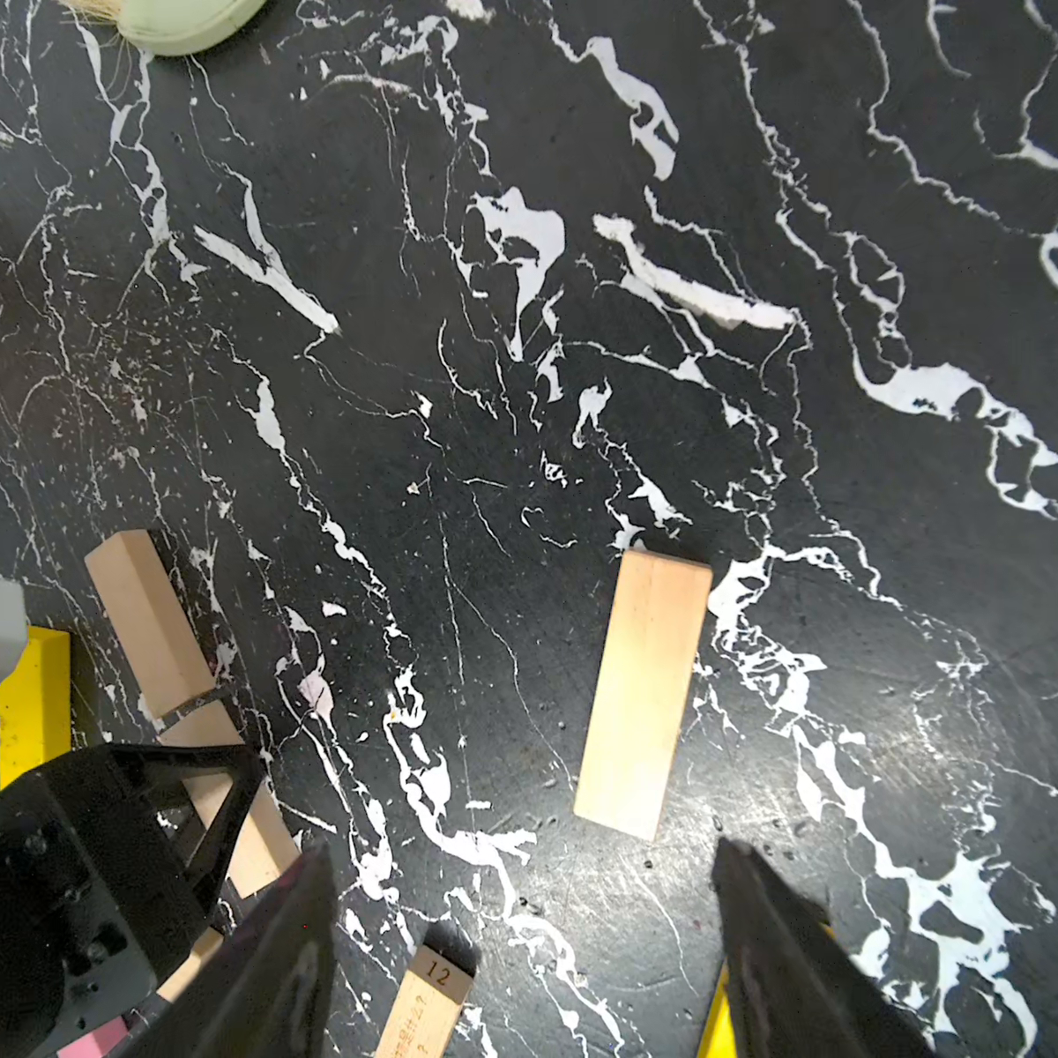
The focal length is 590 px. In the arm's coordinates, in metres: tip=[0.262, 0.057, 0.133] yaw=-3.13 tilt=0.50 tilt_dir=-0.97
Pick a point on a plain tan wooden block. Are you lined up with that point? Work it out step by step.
Plain tan wooden block: at (659, 607)
Where the gripper would land: (628, 679)
Error right in the image ≈ 0.009 m
Error up in the image ≈ 0.023 m
Image right, in the arm's axes = (cos(yaw), sin(yaw)) = (cos(-3.13), sin(-3.13)) = (-1.000, -0.012)
Image up, in the arm's axes = (-sin(yaw), cos(yaw)) = (0.012, -1.000)
Move = error right × image right + error up × image up = 0.009 × (-1.000, -0.012) + 0.023 × (0.012, -1.000) = (-0.009, -0.023) m
Goal = tip + move = (0.262, 0.057) + (-0.009, -0.023) = (0.253, 0.034) m
Length of the move = √((-0.009)² + (-0.023)²) = 0.025 m
Lined up (within 0.02 m)? 0.025 ≥ 0.02, so no
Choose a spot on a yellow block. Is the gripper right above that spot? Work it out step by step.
Yellow block: at (36, 689)
Where the gripper would land: (628, 679)
Error right in the image ≈ -0.277 m
Error up in the image ≈ -0.030 m
Image right, in the arm's axes = (cos(yaw), sin(yaw)) = (cos(-3.13), sin(-3.13)) = (-1.000, -0.012)
Image up, in the arm's axes = (-sin(yaw), cos(yaw)) = (0.012, -1.000)
Move = error right × image right + error up × image up = -0.277 × (-1.000, -0.012) + (-0.030) × (0.012, -1.000) = (0.277, 0.033) m
Goal = tip + move = (0.262, 0.057) + (0.277, 0.033) = (0.539, 0.090) m
Length of the move = √(0.277² + 0.033²) = 0.279 m
Lined up (within 0.02 m)? 0.279 ≥ 0.02, so no
